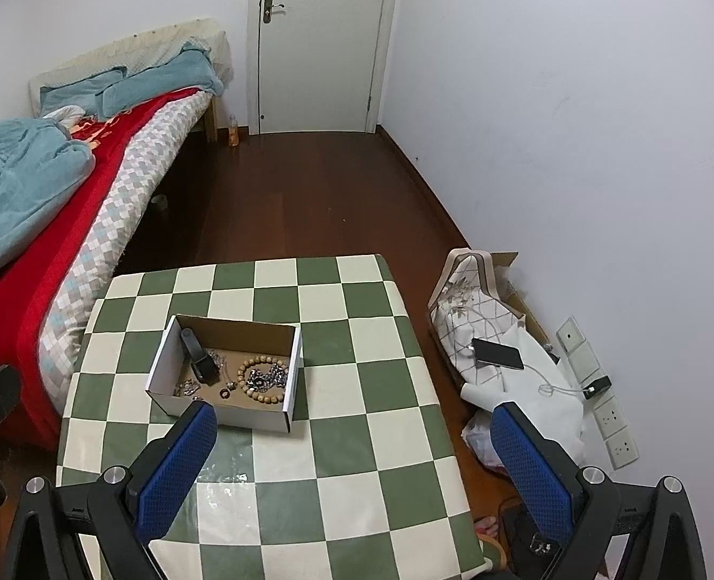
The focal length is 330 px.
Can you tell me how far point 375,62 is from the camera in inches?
72.97

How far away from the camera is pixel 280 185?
63.20 inches

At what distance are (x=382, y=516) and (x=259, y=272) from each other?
1.412ft

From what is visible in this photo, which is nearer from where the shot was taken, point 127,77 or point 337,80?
point 127,77

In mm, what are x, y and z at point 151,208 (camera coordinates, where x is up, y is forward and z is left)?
(420, 1377, 1016)

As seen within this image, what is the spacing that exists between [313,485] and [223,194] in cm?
149.6

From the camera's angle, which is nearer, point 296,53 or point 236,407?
point 236,407

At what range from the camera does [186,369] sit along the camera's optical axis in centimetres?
41.2

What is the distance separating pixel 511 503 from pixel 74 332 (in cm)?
109.5

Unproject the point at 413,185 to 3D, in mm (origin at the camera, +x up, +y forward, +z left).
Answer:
(585, 1756, -314)

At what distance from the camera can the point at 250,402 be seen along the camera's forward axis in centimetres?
39.6

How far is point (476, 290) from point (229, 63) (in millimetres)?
1994

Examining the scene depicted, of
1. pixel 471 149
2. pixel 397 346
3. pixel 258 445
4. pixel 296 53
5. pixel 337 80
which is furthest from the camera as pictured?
pixel 337 80

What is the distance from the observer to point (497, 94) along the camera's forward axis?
0.943 metres

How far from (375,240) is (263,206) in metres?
0.548

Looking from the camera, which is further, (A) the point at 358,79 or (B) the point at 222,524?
(A) the point at 358,79

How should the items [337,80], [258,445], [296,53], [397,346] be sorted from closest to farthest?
[258,445]
[397,346]
[296,53]
[337,80]

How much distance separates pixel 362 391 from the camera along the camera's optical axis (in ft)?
1.410

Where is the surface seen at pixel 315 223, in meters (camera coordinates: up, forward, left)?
(0.287, 1.399, 0.179)

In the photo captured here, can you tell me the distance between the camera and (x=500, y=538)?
0.617 m

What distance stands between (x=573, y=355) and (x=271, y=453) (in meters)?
0.798

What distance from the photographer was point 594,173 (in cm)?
63.2

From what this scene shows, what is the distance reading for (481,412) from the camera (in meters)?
0.794
